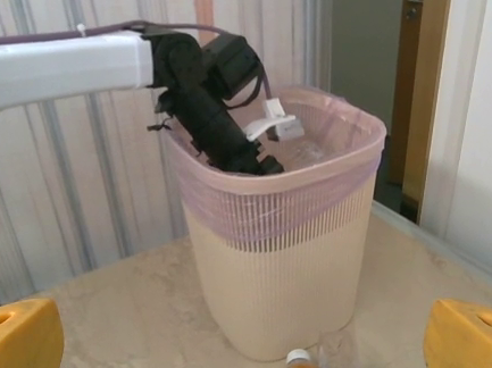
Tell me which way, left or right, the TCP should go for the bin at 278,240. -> Right.
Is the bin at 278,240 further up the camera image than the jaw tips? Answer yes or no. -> Yes.
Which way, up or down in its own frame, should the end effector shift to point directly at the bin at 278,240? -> Down.
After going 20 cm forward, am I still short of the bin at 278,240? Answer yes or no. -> Yes.
